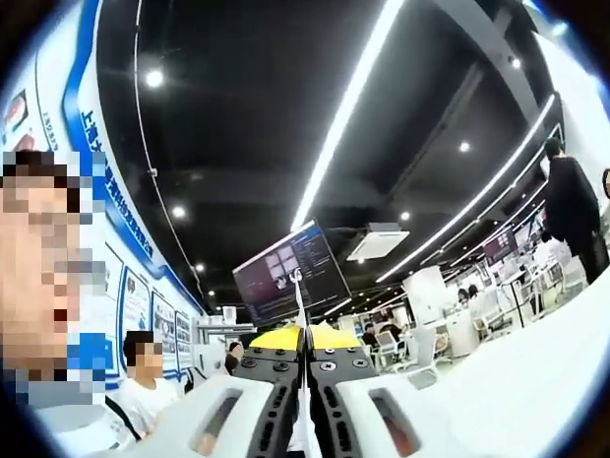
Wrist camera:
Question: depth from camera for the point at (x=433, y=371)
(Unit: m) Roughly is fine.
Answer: About 1.30m.

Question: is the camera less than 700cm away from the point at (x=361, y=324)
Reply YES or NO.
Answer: YES.

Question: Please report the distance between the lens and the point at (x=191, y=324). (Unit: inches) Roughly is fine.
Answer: Somewhere near 147in.

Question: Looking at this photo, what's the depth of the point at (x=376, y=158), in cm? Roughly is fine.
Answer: About 241cm.

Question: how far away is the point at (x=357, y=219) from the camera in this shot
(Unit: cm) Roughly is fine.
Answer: Roughly 332cm from the viewpoint.

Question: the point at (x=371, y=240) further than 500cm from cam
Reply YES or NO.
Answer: NO.

